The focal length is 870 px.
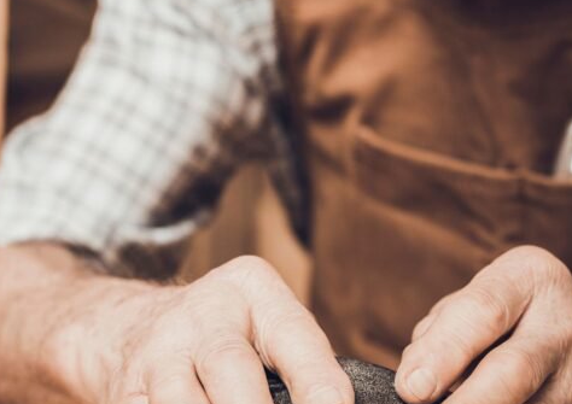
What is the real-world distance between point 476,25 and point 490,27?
1 cm

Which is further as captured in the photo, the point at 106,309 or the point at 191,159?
the point at 191,159

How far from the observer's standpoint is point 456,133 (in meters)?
0.76

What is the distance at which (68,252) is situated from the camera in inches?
29.5

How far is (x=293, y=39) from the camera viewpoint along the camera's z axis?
2.59ft

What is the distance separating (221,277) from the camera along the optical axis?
499 mm

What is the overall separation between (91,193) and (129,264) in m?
0.08

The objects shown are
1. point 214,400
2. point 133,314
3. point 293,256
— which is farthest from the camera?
point 293,256

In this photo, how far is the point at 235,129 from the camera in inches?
34.7

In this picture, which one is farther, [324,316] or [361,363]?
[324,316]

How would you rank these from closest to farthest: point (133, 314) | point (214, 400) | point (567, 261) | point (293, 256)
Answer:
point (214, 400)
point (133, 314)
point (567, 261)
point (293, 256)

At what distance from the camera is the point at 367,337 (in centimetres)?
82

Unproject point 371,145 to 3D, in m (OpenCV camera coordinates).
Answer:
(0.08, -0.05, 0.78)

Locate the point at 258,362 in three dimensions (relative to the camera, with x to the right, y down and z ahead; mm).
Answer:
(-14, 82, 449)

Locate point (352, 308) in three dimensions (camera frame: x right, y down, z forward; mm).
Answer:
(61, 97, 814)

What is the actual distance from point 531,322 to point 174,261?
43cm

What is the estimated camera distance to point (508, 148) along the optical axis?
29.4 inches

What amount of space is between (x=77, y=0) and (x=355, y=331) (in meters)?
0.85

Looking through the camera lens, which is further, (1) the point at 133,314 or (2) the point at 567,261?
(2) the point at 567,261

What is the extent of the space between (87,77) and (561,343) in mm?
519

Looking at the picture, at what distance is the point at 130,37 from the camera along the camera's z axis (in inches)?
33.2

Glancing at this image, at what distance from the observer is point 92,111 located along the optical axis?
815 mm

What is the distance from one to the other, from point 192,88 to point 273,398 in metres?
0.45
